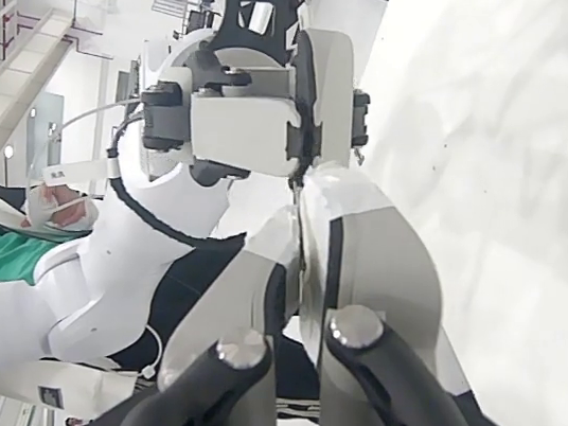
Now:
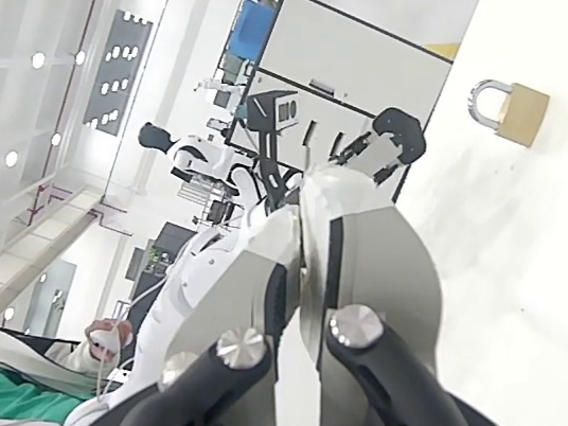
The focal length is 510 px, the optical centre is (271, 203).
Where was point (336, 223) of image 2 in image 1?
moved
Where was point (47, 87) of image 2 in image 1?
out of view
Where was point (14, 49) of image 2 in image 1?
out of view
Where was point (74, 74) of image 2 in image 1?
out of view
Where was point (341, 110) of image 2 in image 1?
out of view
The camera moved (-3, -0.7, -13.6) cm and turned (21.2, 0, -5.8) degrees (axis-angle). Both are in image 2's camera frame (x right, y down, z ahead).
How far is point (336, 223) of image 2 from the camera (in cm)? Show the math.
Match in image 1: it moved, so can't triangulate
Depth by eye ~ 10.5 cm
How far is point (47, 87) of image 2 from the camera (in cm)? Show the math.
Match in image 1: out of view, so can't triangulate
Depth by eye ~ 584.2 cm
